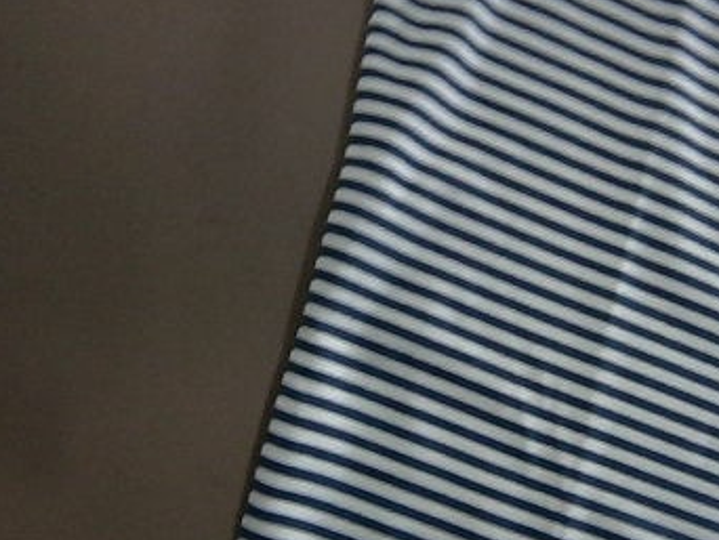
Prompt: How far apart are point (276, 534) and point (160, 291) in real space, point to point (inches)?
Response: Estimated: 2.9 in.

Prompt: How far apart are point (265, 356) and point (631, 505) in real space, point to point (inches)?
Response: Estimated: 4.8 in.

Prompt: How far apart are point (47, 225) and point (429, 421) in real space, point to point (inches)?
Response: Estimated: 4.7 in.

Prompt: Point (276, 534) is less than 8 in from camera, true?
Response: nope

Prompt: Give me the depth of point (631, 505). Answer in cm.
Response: 29.5 cm.

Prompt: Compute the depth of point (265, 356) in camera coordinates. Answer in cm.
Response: Estimated at 27.6 cm.

